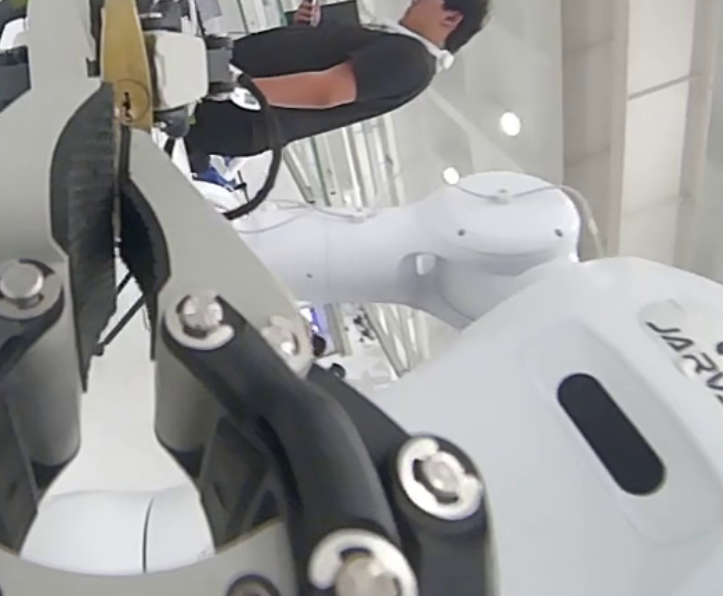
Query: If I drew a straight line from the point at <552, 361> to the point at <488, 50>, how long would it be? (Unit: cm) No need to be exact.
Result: 569cm
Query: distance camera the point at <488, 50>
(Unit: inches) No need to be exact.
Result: 223in
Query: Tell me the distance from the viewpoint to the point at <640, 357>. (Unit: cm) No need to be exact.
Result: 42cm
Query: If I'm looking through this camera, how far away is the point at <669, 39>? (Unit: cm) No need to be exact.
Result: 458cm
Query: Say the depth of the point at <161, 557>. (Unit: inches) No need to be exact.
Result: 16in
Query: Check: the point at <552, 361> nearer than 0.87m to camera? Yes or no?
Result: yes
